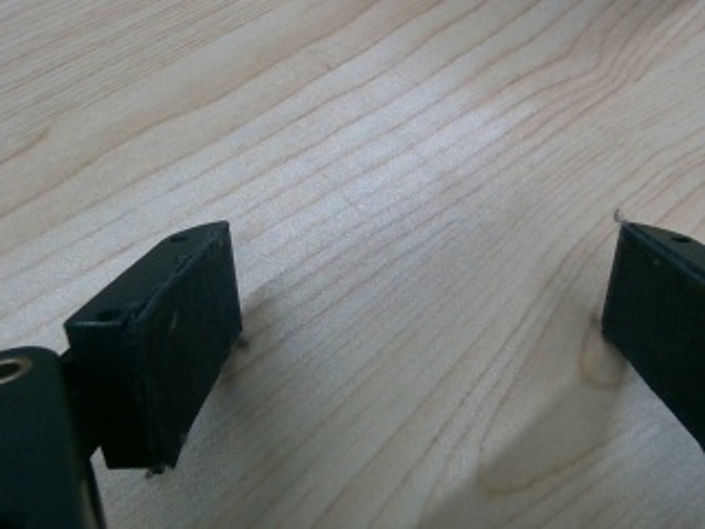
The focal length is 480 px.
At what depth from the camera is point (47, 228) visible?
11.7 cm

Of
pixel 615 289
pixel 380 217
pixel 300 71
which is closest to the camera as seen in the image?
pixel 615 289

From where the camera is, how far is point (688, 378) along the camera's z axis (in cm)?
7.0

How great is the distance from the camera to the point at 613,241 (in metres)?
0.106

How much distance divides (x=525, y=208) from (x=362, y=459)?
67mm

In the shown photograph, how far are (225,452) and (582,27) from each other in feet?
0.476

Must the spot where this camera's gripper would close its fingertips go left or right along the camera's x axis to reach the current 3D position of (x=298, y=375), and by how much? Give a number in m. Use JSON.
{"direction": "left", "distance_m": 0.030}

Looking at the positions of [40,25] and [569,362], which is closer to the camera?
[569,362]

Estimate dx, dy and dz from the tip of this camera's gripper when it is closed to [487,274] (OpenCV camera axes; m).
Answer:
(0.011, 0.000, -0.006)

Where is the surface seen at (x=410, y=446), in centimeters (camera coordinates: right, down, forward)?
(1.1, 3.5, 9.1)

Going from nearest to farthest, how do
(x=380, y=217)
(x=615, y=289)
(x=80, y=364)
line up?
(x=80, y=364), (x=615, y=289), (x=380, y=217)

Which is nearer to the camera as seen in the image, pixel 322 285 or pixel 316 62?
pixel 322 285

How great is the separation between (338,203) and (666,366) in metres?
0.075

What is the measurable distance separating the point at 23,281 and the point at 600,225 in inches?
5.18

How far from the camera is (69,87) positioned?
0.442ft

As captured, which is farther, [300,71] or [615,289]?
[300,71]

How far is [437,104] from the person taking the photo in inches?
4.91

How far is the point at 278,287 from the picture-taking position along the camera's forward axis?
10.7 centimetres

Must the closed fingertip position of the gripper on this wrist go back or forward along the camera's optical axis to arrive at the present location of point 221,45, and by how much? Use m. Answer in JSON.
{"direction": "forward", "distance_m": 0.027}

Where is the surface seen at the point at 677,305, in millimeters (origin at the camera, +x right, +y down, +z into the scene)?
(51, 6, 71)

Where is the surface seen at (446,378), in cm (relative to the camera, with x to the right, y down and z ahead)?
(1.9, 2.3, 9.6)

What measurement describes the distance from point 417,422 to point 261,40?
4.39 inches

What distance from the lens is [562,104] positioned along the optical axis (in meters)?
0.123

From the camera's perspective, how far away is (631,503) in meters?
0.084

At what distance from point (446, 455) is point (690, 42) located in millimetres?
134

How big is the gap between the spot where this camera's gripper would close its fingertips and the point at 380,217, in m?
0.018

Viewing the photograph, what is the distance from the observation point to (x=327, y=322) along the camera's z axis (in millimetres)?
103
